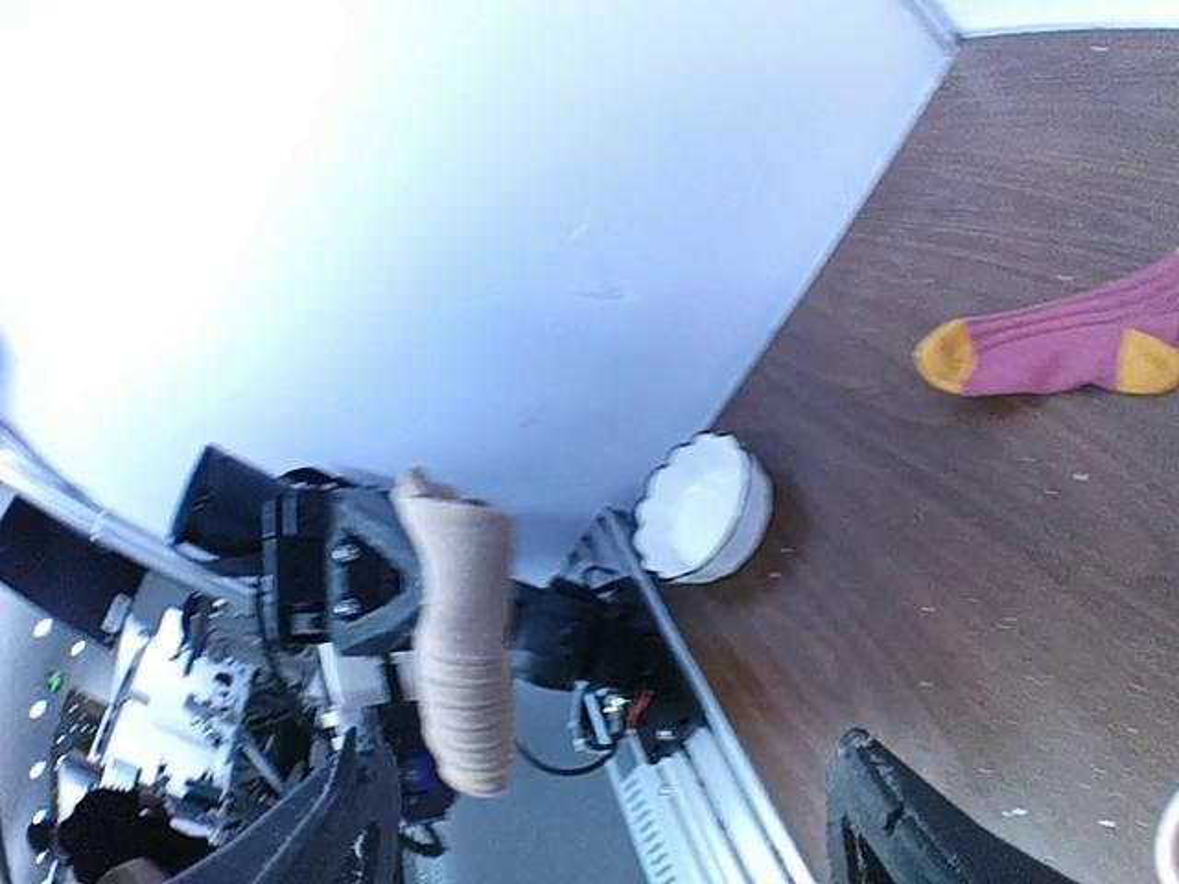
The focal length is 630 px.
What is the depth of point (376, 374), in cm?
60.2
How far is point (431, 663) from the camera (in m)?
0.166
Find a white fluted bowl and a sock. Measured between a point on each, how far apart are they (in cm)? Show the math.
White fluted bowl: at (702, 516), depth ≈ 53.8 cm
Sock: at (1111, 336), depth ≈ 29.4 cm
Offset across the image ≈ 26.4 cm
Depth offset = 53.8 - 29.4 = 24.4 cm
Straight-line distance = √(offset across the image² + depth offset²) = √(26.4² + 24.4²) = 35.9 cm
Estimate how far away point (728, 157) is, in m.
0.593
